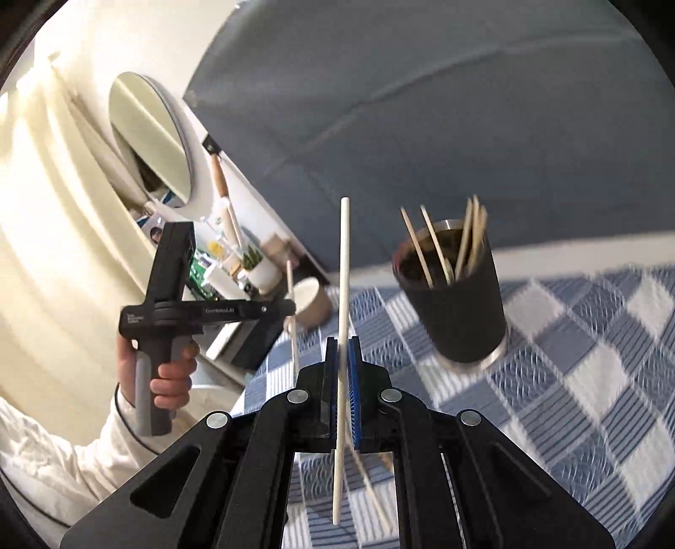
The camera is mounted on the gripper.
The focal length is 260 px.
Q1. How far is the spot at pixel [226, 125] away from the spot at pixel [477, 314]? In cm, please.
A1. 58.7 cm.

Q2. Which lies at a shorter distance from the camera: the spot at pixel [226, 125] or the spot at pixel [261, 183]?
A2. The spot at pixel [226, 125].

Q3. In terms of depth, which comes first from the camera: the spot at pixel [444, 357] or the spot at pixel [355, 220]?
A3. The spot at pixel [444, 357].

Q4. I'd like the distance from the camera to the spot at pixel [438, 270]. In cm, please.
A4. 29.4 cm.

